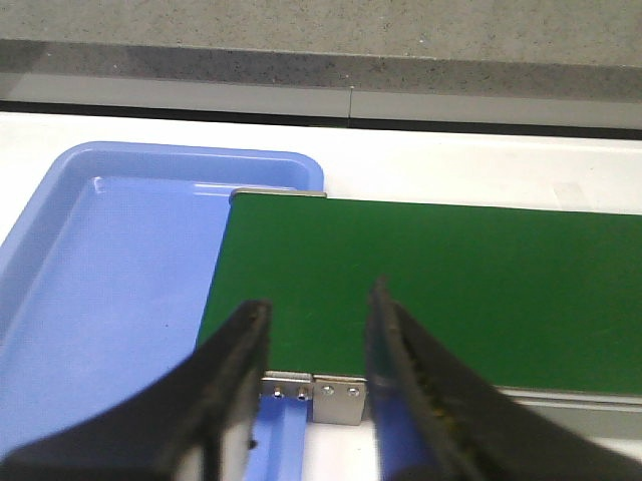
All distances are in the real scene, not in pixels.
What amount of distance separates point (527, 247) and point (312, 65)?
28.1cm

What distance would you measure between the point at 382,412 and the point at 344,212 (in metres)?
0.295

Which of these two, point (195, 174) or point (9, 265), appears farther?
point (195, 174)

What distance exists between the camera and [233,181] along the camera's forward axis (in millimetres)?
501

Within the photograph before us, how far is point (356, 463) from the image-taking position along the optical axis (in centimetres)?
33.6

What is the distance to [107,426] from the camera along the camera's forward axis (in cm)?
6.5

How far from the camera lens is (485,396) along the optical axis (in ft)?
0.251

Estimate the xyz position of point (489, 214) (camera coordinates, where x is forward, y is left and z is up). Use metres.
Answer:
(0.394, -0.134, 0.003)

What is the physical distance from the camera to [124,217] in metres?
0.468

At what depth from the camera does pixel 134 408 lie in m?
0.070

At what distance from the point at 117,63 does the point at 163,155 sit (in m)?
0.122

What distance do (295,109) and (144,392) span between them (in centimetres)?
51.3

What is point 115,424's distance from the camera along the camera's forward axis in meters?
0.065

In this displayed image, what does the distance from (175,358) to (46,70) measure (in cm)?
36.0

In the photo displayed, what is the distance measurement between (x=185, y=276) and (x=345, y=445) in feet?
0.628

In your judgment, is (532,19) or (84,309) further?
(532,19)

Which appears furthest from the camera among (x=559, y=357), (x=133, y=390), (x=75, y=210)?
(x=75, y=210)

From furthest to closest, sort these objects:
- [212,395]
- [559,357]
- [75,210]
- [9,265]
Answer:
1. [75,210]
2. [9,265]
3. [559,357]
4. [212,395]

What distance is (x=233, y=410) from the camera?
0.279ft

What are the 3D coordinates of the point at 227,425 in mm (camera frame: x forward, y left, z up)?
(82, 16, -34)

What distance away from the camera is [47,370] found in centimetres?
36.9

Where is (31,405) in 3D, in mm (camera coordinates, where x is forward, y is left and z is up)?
(352, 206, -133)

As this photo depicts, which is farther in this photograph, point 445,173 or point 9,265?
point 445,173
